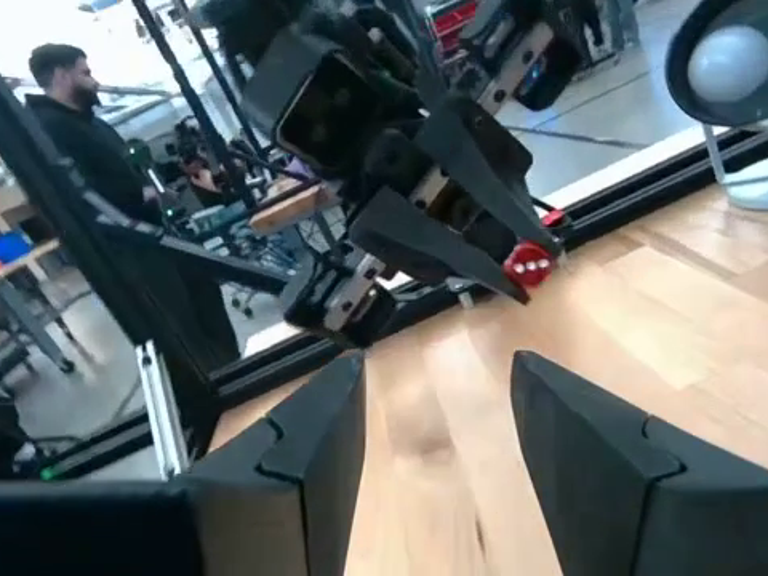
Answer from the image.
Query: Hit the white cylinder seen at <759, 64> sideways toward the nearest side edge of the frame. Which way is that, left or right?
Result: Right
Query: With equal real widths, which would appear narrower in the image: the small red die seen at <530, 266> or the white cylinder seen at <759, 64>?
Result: The white cylinder
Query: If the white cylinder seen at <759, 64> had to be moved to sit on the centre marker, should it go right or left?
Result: Left
